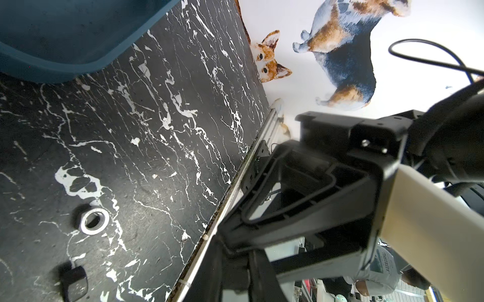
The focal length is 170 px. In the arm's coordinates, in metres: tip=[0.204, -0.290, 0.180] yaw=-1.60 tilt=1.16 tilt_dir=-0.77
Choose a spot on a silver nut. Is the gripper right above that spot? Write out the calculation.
Silver nut: pixel (94, 217)
Where the gripper would land: (237, 242)
Gap right in the image ~ -0.012 m
Gap up in the image ~ 0.005 m
Image right, in the arm's axes = (cos(yaw), sin(yaw)) = (cos(-1.60), sin(-1.60)) = (-0.029, -1.000)
Image up, in the arm's axes = (-sin(yaw), cos(yaw)) = (1.000, -0.029)
Move = gap right * image right + gap up * image up = -0.012 * (-0.029, -1.000) + 0.005 * (1.000, -0.029) = (0.005, 0.012) m
Goal = tip + move = (0.204, -0.290) + (0.005, 0.012) = (0.209, -0.278) m
Length of the move = sqrt(0.005**2 + 0.012**2) = 0.013 m
Lined up (within 0.02 m)? 0.013 < 0.02, so yes
